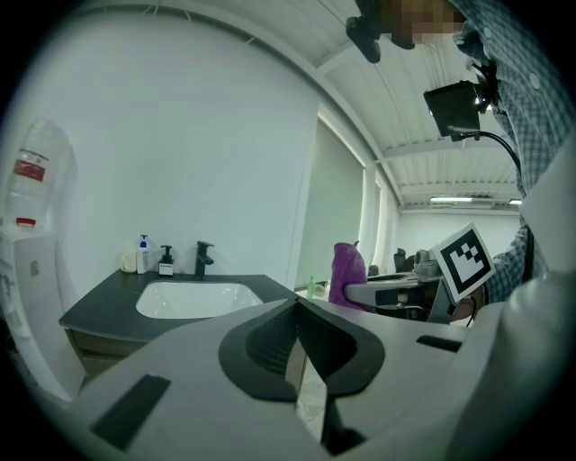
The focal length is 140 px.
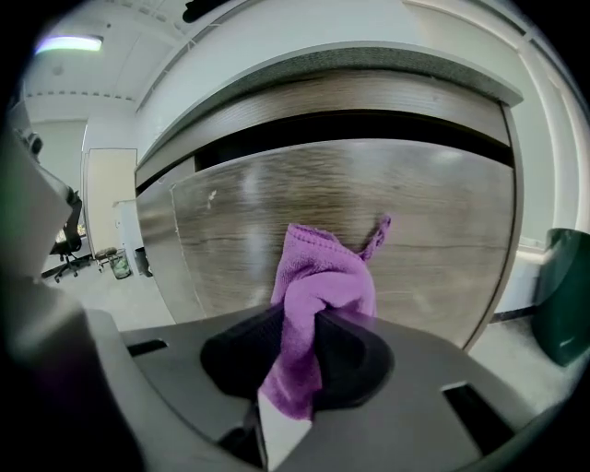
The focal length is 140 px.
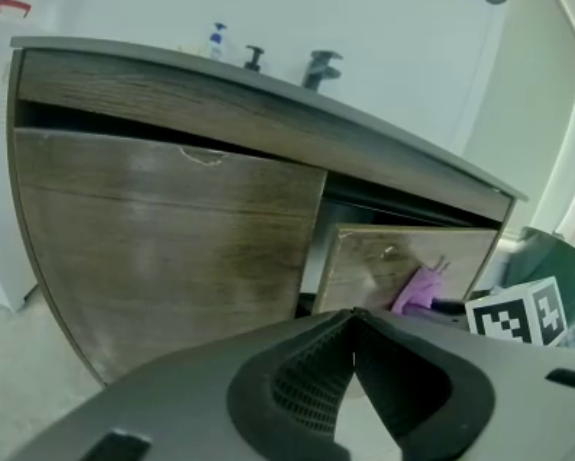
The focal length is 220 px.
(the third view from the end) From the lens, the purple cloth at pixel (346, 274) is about 0.187 m away.
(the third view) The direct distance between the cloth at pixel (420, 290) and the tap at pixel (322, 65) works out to 0.535 m.
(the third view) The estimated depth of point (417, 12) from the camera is 0.450 m.
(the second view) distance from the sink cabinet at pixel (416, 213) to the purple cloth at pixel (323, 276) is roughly 0.086 m
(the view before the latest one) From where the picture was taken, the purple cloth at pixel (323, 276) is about 0.100 m away.
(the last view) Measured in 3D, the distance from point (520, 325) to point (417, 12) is 0.949 m.
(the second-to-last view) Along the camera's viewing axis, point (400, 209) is 0.088 m out.
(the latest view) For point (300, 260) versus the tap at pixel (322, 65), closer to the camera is point (300, 260).
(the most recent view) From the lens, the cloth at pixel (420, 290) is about 0.275 m away.
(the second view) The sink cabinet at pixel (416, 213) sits 0.085 m from the camera.
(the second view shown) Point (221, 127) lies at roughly 0.138 m from the camera.
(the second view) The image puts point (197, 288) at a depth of 0.159 m.
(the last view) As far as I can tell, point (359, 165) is 0.226 m from the camera.
